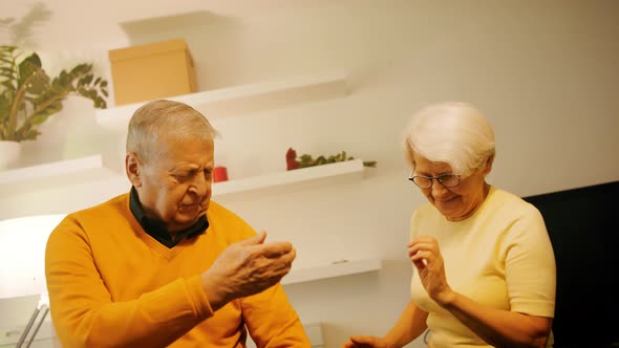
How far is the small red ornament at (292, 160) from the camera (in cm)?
254.3
